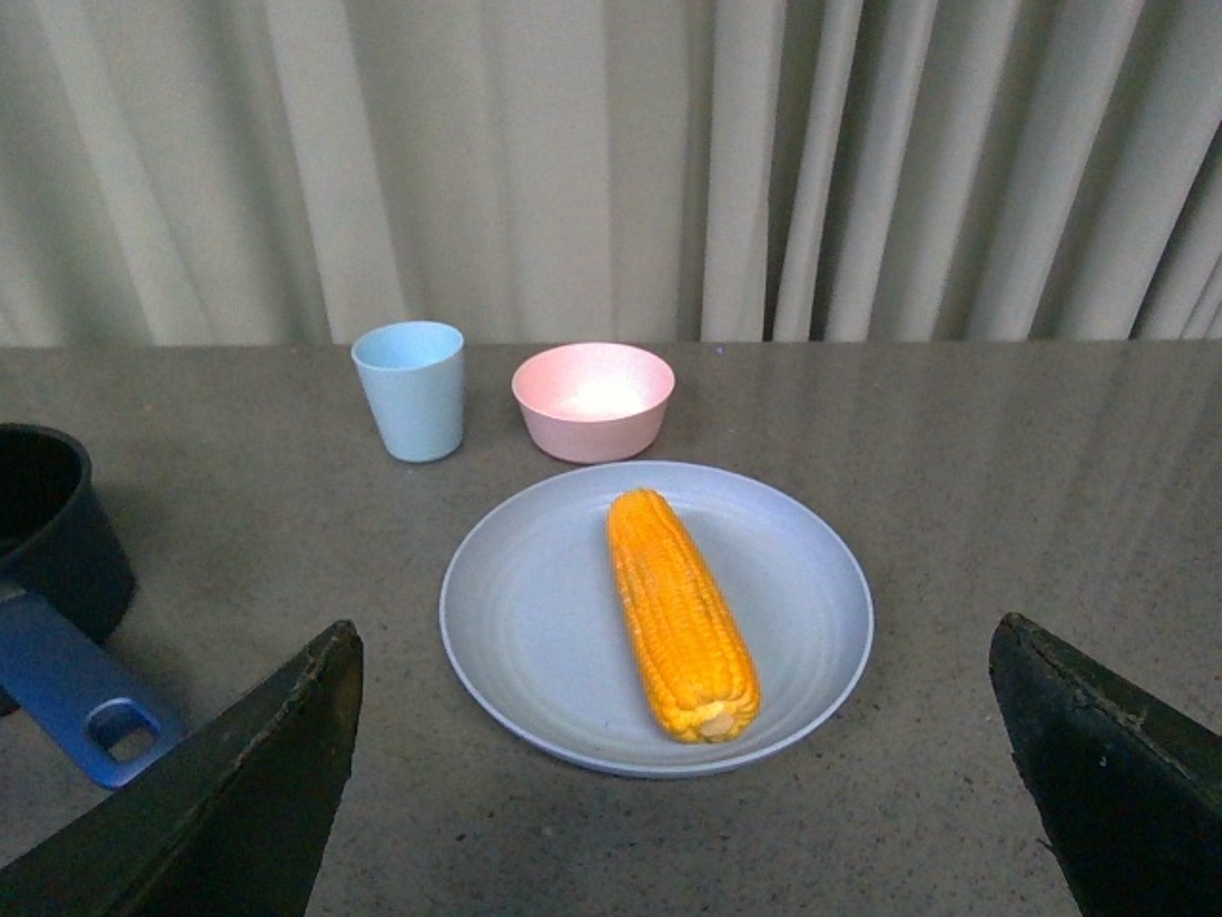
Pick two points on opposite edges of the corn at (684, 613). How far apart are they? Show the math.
True size ≈ 4.7 cm
Opposite edges: (629, 632), (723, 600)
Apparent size = √((723 − 629)² + (632 − 600)²) = 99 px
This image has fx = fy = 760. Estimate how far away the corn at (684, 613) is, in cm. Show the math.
Depth = focal length × true size / apparent size = 760 × 4.7 / 99 = 36.1 cm
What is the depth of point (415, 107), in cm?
61.4
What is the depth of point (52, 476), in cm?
43.7
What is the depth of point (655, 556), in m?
0.39
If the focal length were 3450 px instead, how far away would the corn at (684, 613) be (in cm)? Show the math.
Depth = focal length × true size / apparent size = 3450 × 4.7 / 99 = 163.8 cm
